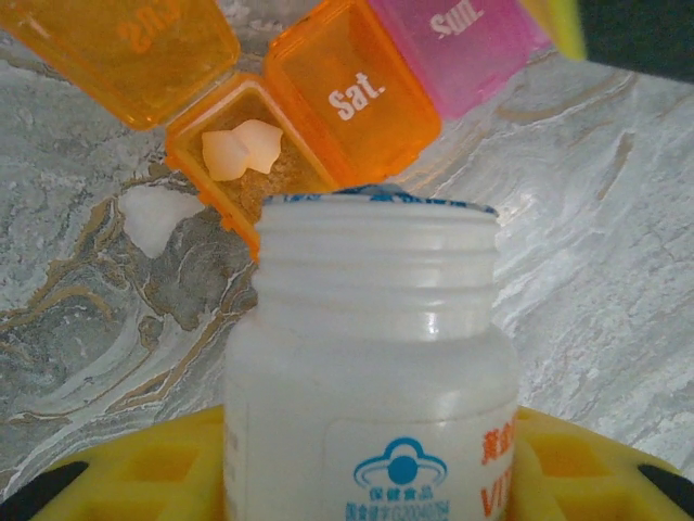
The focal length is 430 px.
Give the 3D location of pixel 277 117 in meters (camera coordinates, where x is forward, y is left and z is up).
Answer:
(0.100, 0.018, 0.034)

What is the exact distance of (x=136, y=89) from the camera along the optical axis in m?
0.08

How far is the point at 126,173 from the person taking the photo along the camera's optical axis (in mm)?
112

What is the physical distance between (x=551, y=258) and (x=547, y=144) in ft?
0.13

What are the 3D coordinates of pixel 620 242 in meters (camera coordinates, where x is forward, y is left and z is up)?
(0.154, -0.098, 0.007)

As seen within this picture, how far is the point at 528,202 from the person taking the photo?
0.14 m

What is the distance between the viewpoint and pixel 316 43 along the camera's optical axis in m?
0.10

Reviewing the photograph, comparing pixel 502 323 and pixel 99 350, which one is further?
pixel 502 323

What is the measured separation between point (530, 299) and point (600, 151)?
55mm

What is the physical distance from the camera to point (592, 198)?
0.480ft

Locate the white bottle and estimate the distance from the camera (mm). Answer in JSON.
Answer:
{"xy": [369, 327], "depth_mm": 54}

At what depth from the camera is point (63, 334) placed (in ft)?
0.39

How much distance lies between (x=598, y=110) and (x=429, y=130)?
7.3 centimetres

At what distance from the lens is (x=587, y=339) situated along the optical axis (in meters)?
0.16

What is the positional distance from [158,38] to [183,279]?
6.6cm

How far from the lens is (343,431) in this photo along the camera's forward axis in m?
0.05

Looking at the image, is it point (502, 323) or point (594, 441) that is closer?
point (594, 441)

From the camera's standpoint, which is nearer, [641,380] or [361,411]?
[361,411]
